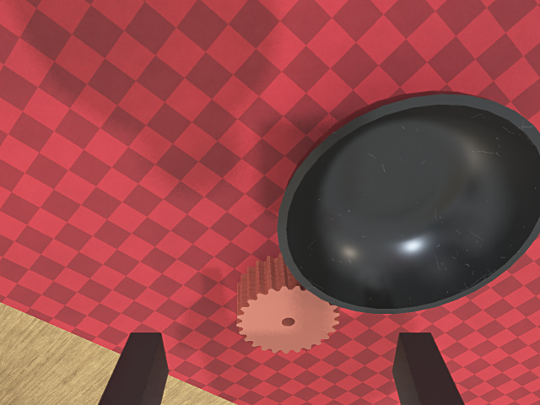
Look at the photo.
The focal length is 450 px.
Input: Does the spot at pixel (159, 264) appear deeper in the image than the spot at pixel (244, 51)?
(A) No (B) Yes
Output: B
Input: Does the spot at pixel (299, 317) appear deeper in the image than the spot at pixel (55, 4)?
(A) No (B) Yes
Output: B
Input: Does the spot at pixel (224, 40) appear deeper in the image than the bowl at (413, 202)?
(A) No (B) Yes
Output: A
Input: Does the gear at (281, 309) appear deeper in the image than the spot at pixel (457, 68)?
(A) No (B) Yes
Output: B
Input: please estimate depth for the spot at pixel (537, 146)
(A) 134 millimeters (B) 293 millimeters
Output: A
